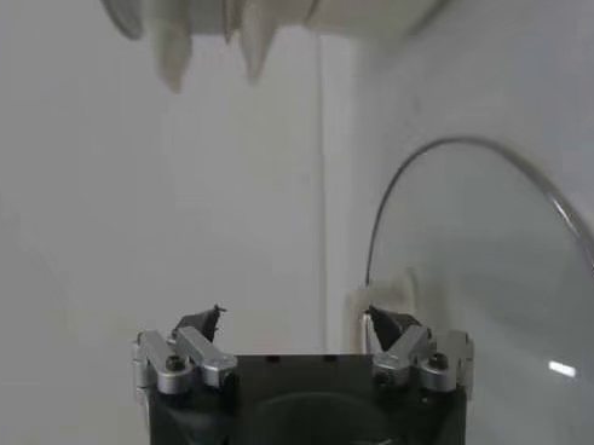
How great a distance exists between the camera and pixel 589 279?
18.0cm

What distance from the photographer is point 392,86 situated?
373 millimetres

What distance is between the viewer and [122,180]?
0.534 m

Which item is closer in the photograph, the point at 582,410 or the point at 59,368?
the point at 582,410

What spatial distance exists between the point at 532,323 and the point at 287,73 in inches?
20.11

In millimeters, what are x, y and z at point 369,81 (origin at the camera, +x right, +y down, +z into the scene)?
(76, -149, 429)

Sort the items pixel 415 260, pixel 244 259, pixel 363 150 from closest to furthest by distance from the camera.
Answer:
pixel 415 260 < pixel 363 150 < pixel 244 259

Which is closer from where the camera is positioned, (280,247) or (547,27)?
(547,27)

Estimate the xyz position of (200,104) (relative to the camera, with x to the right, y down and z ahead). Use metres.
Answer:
(-0.141, -0.171, 0.575)

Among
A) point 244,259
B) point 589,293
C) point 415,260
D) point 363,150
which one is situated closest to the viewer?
point 589,293

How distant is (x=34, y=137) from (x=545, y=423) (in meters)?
0.603

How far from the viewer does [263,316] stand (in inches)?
22.36

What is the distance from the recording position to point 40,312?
0.490m

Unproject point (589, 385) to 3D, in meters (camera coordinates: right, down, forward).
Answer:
(0.127, 0.071, 0.179)

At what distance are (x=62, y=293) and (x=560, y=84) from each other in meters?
0.549

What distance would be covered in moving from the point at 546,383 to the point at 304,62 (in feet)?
1.788

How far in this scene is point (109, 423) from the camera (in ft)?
1.643

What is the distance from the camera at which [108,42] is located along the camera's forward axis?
552 mm

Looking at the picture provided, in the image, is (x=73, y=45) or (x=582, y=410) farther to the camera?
(x=73, y=45)

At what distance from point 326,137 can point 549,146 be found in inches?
16.62

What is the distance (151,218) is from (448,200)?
398 millimetres

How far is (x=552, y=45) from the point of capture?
19.6 cm

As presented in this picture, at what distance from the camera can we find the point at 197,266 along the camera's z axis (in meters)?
0.550
